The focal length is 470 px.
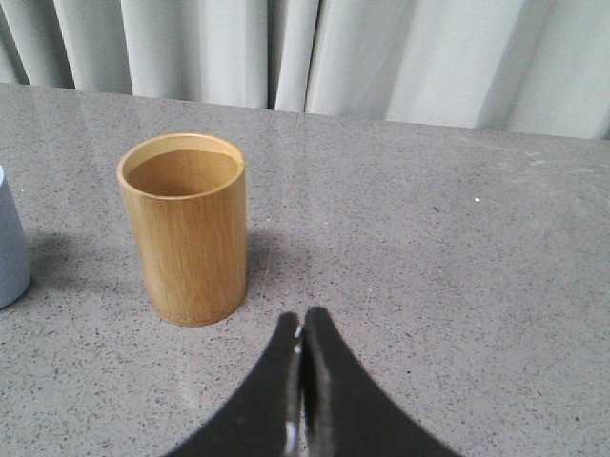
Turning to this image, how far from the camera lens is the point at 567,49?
23.61 inches

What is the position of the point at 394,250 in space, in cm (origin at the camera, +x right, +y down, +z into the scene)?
(8.8, 3.2, 45.0)

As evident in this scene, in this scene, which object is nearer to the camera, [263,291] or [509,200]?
[263,291]

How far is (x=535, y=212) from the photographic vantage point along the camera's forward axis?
510 mm

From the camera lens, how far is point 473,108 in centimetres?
63.0

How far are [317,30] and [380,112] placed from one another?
0.153m

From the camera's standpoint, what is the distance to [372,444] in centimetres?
6.2

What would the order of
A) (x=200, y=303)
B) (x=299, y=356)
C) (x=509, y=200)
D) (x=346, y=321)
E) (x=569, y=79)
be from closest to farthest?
(x=299, y=356)
(x=200, y=303)
(x=346, y=321)
(x=509, y=200)
(x=569, y=79)

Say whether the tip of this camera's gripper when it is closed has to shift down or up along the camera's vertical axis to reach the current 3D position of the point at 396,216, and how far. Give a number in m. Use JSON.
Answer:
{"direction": "up", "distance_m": 0.033}

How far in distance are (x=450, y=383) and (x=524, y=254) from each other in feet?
0.579

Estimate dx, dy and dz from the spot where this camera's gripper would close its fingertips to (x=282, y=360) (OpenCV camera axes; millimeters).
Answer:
(-7, -5, -29)

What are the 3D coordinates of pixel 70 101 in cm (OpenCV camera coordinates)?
(-30.9, -15.5, 63.0)

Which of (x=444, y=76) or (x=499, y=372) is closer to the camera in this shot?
(x=499, y=372)

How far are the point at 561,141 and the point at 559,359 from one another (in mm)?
373

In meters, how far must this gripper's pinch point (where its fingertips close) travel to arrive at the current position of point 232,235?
0.215

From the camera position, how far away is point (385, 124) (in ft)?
2.101

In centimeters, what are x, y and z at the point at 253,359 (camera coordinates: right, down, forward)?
(-3.6, 10.5, 34.8)

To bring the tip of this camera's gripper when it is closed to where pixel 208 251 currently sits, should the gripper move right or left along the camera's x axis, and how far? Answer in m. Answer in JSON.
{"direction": "left", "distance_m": 0.066}

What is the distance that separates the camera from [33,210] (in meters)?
0.460

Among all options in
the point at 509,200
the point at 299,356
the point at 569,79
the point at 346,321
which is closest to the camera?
the point at 299,356

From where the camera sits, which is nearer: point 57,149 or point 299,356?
point 299,356

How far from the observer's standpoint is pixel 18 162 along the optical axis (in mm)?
520

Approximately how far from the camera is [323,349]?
0.091 meters

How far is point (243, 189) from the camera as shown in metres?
0.320

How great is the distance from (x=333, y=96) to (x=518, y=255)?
319 millimetres

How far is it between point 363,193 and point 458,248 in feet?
0.387

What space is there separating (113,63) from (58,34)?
79mm
